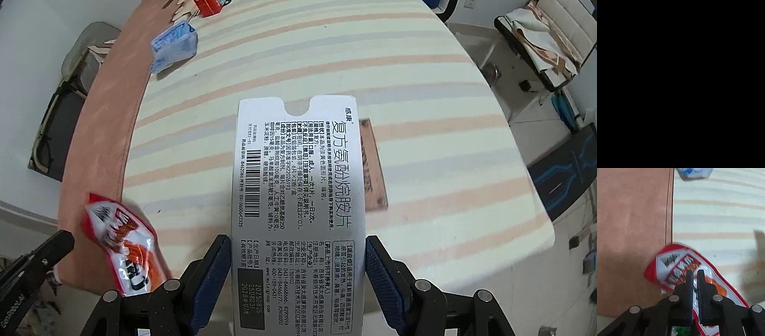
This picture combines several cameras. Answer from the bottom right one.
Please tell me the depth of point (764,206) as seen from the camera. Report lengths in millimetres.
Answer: 254
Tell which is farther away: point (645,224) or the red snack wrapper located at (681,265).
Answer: point (645,224)
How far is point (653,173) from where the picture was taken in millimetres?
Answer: 274
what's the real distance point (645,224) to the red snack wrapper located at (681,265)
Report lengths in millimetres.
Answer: 103
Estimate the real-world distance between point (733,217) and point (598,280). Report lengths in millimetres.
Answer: 279
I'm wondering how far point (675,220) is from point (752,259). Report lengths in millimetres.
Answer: 158
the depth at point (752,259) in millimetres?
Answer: 205
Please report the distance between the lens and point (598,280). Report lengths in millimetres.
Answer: 180
